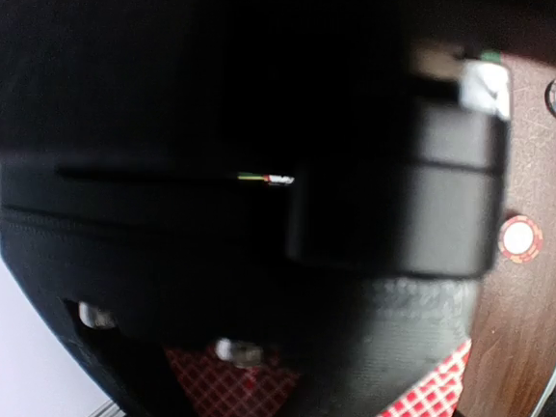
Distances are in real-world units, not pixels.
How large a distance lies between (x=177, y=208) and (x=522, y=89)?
0.988ft

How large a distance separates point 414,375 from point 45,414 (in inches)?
27.62

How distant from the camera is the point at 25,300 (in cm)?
41.5

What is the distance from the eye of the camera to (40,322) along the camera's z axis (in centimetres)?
44.0

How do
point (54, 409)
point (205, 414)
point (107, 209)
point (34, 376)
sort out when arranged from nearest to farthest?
point (107, 209)
point (205, 414)
point (34, 376)
point (54, 409)

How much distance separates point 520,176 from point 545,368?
21.8cm

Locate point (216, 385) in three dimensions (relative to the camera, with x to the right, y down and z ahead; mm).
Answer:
(-14, 39, 64)

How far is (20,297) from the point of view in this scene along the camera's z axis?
40.7cm

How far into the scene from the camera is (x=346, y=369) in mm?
41

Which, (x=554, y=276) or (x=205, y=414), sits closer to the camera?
(x=205, y=414)

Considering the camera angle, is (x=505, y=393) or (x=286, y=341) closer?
(x=286, y=341)

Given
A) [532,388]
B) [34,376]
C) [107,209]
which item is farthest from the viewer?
[34,376]

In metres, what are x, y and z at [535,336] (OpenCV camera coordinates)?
(0.263, 0.131, 0.241)

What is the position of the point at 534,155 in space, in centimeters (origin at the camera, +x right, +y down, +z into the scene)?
(22.3, -4.7, 21.9)

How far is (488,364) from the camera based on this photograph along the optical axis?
266 mm

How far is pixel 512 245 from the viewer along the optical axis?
228 millimetres

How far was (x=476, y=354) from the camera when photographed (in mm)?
270

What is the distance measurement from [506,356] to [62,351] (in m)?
0.690

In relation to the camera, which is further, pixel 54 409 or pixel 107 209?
pixel 54 409

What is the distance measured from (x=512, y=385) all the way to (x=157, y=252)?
39.9 centimetres

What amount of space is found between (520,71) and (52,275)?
12.80 inches

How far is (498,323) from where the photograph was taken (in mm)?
257

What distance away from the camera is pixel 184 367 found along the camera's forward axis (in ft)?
0.208
